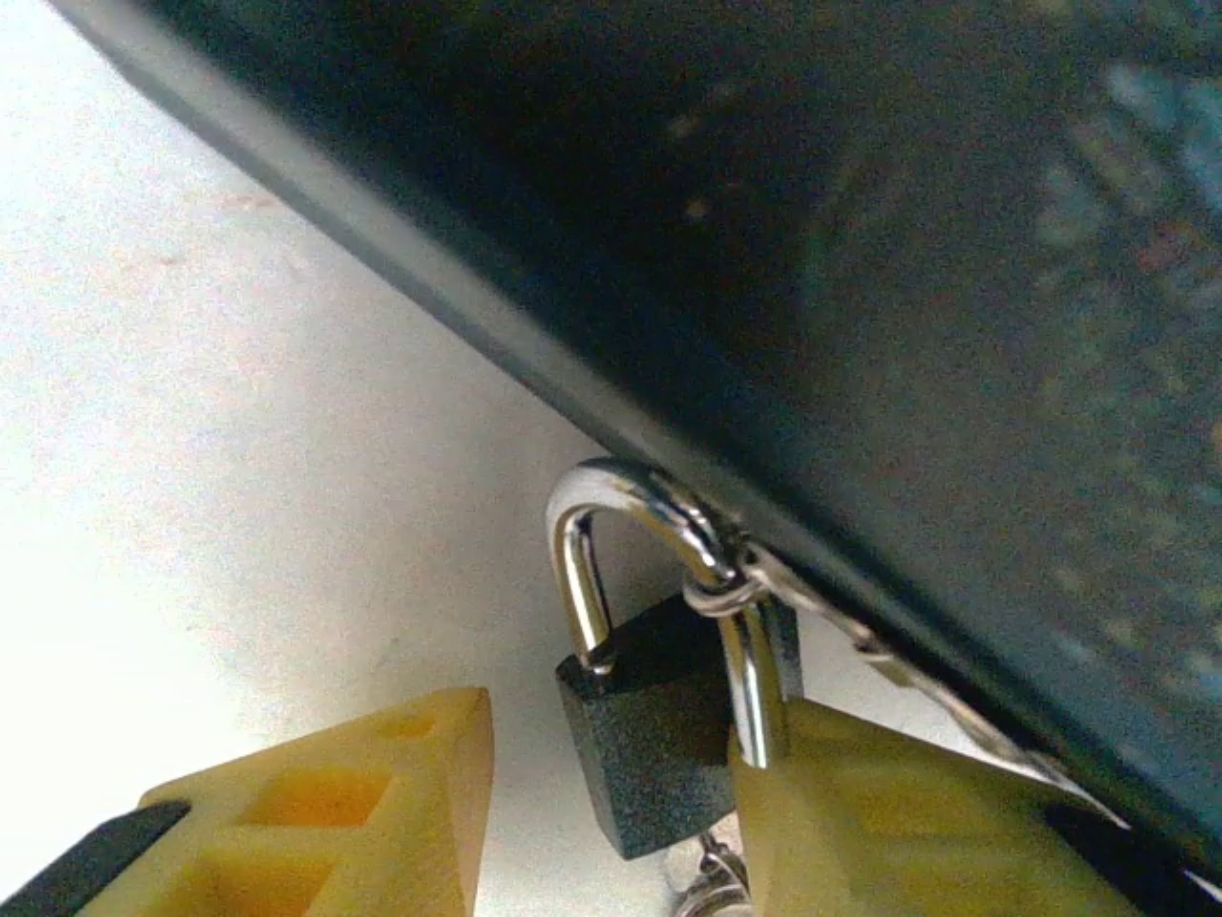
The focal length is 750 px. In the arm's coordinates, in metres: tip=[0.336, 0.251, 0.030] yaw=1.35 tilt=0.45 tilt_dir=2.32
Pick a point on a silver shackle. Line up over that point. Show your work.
Silver shackle: pixel (617, 486)
Going straight down, the gripper lands at: (617, 727)
Gap right in the picture ≈ -0.005 m
Gap up in the picture ≈ 0.034 m
Picture right, in the arm's axes = (cos(yaw), sin(yaw)) = (cos(1.35), sin(1.35)) = (0.219, 0.976)
Picture up, in the arm's axes = (-sin(yaw), cos(yaw)) = (-0.976, 0.219)
Move = gap right × picture right + gap up × picture up = -0.005 × (0.219, 0.976) + 0.034 × (-0.976, 0.219) = (-0.034, 0.003) m
New position = tip + move = (0.336, 0.251) + (-0.034, 0.003) = (0.302, 0.254) m
Distance to move = √((-0.034)² + 0.003²) = 0.034 m
Lined up before the move (within 0.02 m)? 0.034 ≥ 0.02, so no
